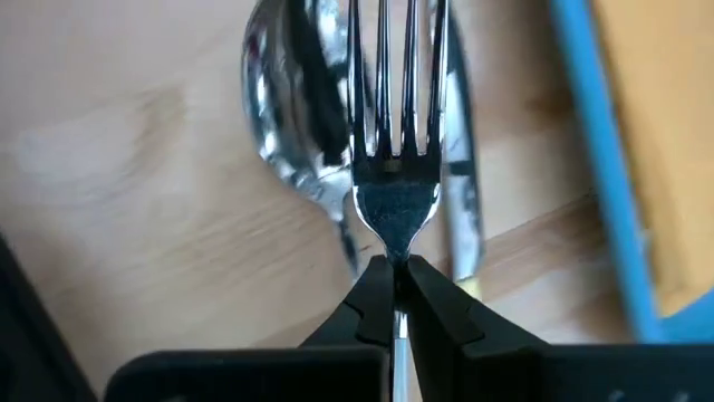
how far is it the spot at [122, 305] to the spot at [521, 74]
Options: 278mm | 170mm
170mm
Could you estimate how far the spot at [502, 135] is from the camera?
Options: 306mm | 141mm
141mm
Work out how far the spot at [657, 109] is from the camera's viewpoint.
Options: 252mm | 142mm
142mm
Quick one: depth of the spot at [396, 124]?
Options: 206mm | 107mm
107mm
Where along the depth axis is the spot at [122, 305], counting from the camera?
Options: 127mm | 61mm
127mm
